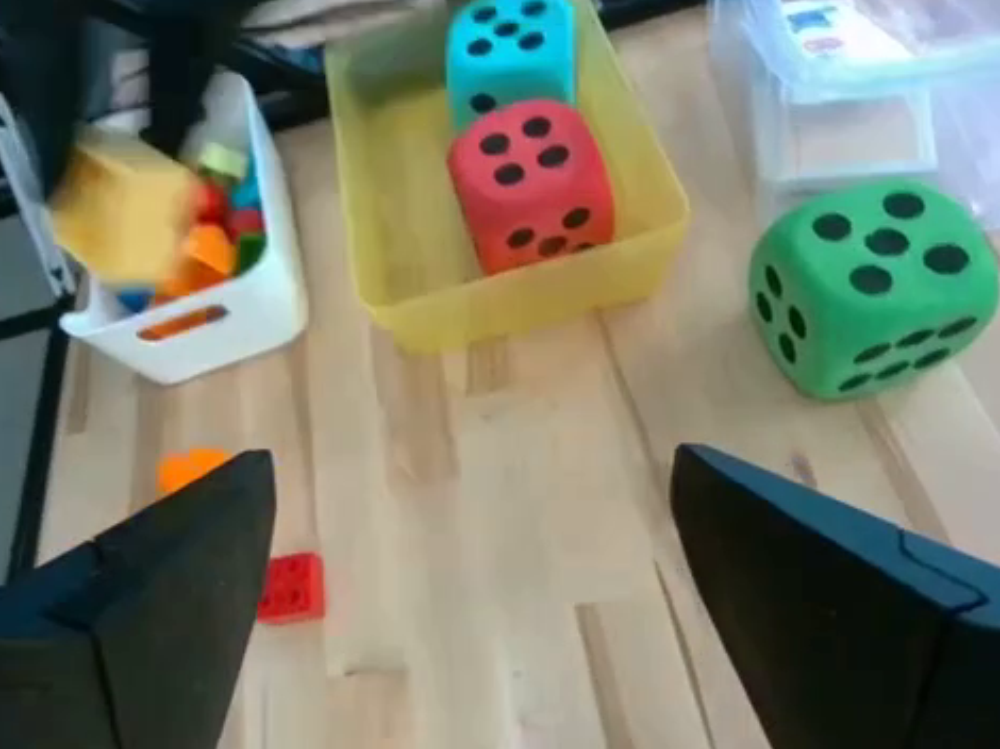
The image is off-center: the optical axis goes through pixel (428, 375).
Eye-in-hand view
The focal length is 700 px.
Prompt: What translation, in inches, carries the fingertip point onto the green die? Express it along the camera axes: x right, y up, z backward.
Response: (7.4, 2.4, -7.7)

